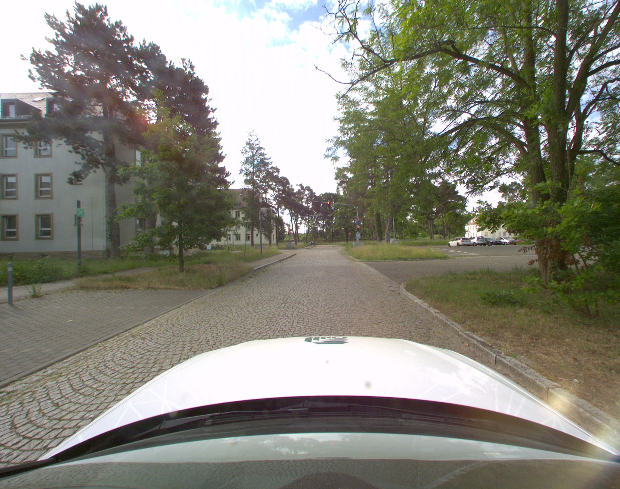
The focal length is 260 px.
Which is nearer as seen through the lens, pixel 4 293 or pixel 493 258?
pixel 4 293

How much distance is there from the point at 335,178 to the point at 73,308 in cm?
885

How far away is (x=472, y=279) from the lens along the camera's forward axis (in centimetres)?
773

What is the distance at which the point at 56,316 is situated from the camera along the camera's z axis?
6.33 metres

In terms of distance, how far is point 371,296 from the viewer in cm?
713

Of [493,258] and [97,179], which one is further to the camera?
[97,179]

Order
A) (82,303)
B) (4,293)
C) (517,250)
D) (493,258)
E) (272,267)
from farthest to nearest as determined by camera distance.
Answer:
(493,258) → (272,267) → (4,293) → (82,303) → (517,250)

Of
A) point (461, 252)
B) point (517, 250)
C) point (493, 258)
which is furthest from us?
point (461, 252)

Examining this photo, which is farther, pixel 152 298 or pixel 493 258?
pixel 493 258

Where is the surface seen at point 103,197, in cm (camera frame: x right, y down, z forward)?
(-1747, -395, 2298)

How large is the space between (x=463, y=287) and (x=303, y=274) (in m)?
6.74

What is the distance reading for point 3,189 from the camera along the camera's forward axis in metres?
23.6

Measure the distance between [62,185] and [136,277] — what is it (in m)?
20.0

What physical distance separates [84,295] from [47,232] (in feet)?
89.8

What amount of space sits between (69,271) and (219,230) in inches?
258

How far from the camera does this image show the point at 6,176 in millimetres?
23450

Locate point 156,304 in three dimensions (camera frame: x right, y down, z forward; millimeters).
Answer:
(-4118, 1604, 7301)

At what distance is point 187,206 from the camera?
1184 cm

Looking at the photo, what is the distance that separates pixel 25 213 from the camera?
23459 millimetres

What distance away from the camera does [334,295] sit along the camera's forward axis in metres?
7.29

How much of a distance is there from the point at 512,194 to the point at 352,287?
5.15 meters

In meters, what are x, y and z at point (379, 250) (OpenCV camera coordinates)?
(6.09, 0.49, 22.31)

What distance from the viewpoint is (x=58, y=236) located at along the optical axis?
23344 millimetres
